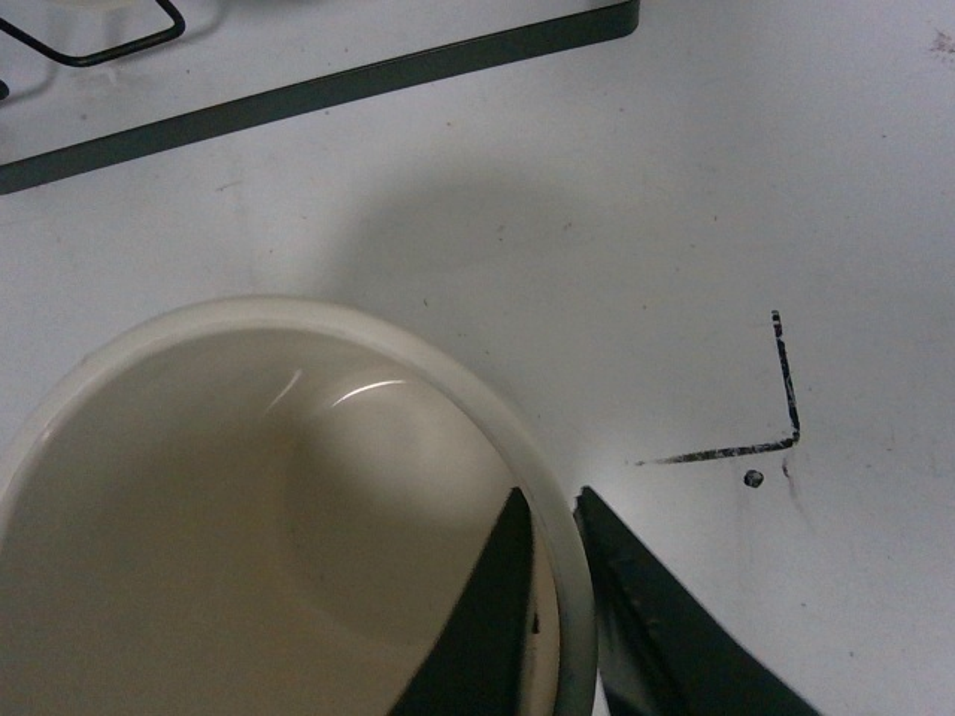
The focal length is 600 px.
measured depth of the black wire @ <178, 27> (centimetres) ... 17.9
